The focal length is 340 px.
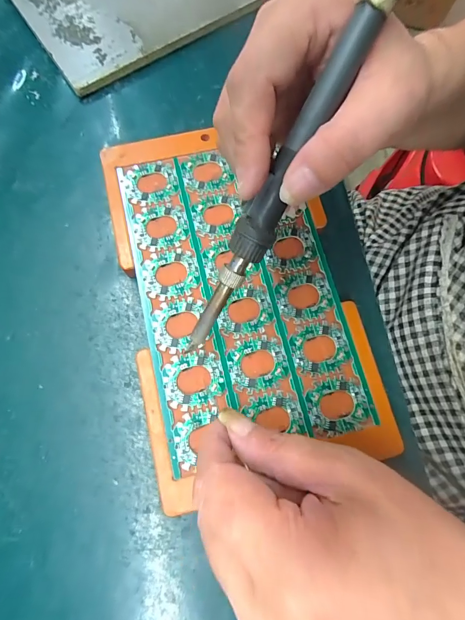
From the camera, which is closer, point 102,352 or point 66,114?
point 102,352

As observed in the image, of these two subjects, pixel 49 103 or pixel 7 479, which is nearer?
pixel 7 479

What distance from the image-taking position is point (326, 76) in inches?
5.28

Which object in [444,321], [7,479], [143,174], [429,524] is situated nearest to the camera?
[429,524]

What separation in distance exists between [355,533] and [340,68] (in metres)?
0.164

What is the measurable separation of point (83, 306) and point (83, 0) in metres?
0.257

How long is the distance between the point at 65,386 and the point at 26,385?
0.077 feet

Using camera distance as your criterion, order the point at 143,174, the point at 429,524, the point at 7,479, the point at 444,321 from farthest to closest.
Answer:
the point at 444,321, the point at 143,174, the point at 7,479, the point at 429,524

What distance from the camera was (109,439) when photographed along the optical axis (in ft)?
0.682

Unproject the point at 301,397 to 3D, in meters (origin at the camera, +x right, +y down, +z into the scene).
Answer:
(0.040, 0.051, 0.200)

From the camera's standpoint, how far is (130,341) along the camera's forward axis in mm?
222

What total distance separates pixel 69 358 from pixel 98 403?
0.034 metres

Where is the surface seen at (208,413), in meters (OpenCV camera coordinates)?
(-0.014, 0.060, 0.197)

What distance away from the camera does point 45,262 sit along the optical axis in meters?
0.235

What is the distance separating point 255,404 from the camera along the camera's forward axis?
0.198 metres

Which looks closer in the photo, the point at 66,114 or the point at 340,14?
the point at 340,14

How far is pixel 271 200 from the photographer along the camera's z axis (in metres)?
0.151

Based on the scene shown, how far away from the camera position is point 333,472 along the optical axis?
0.424 ft

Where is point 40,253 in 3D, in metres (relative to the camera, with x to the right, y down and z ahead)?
(-0.133, -0.039, 0.237)

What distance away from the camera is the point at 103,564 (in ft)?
0.626

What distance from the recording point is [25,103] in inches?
10.45

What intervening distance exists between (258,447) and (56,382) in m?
0.140

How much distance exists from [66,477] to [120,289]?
11.9cm
